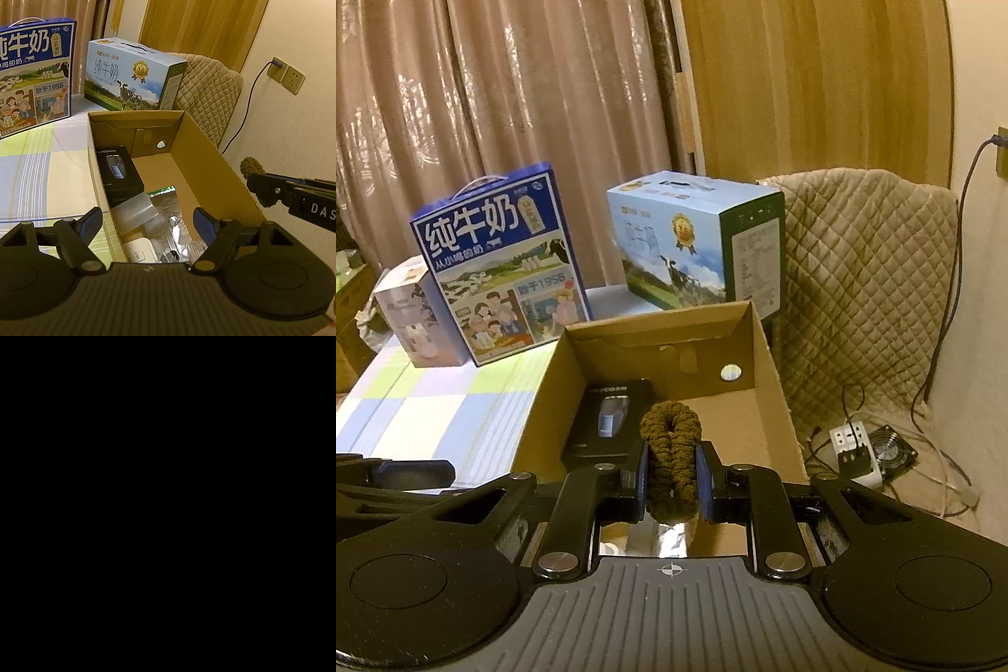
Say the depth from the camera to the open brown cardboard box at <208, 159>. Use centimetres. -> About 37.4 cm.
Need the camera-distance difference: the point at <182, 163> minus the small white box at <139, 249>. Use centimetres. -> About 19.1 cm.
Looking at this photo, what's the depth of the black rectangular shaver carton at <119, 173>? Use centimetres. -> About 33.6 cm.
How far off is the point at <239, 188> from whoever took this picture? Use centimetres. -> About 30.7 cm.
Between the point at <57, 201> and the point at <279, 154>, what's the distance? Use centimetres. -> About 77.2 cm.
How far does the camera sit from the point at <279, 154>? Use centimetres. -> About 69.2 cm.
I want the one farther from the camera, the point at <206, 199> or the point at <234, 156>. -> The point at <234, 156>.
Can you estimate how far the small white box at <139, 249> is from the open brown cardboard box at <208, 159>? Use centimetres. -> About 21.0 cm.
